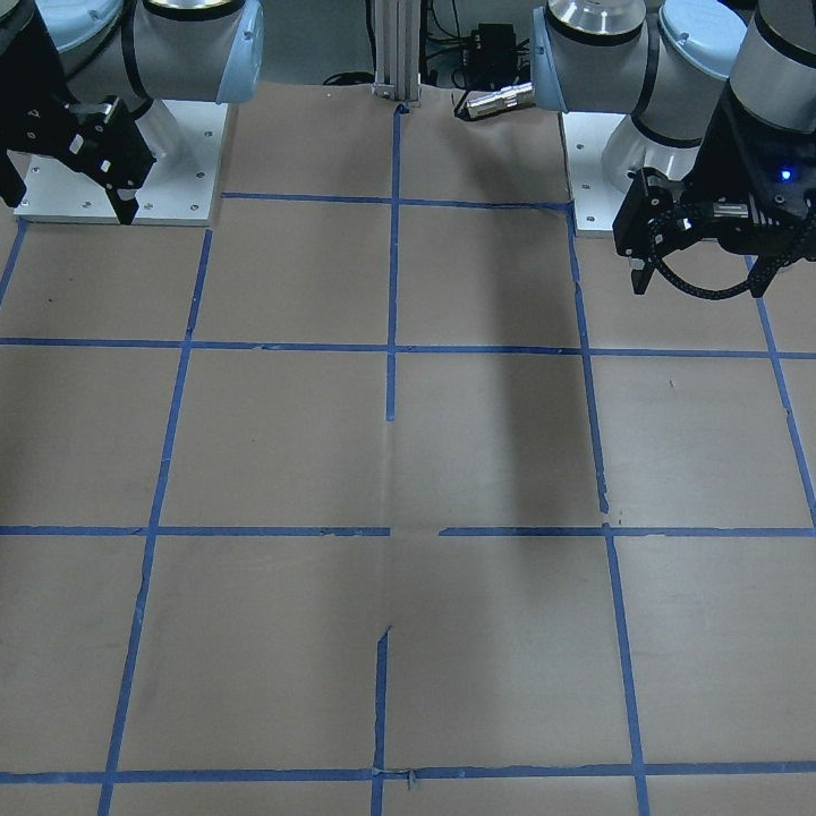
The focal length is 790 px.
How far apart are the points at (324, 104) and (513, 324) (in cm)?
46.9
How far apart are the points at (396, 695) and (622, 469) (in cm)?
35.2
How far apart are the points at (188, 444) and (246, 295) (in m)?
0.22
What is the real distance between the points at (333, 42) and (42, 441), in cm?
179.6
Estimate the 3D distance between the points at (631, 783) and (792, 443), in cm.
43.7
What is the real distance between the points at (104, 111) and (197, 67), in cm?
44.8
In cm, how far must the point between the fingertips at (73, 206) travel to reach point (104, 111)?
11.9
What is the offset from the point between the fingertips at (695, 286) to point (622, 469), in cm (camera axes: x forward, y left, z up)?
28.9, -0.6, -16.3
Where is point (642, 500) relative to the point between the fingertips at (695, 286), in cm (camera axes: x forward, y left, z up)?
27.0, -2.4, -19.6
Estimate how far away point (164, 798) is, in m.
0.71
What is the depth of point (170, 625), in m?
0.80
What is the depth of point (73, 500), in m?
0.86
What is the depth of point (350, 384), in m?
0.95
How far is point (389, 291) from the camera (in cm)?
101.0
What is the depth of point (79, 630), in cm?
78.7
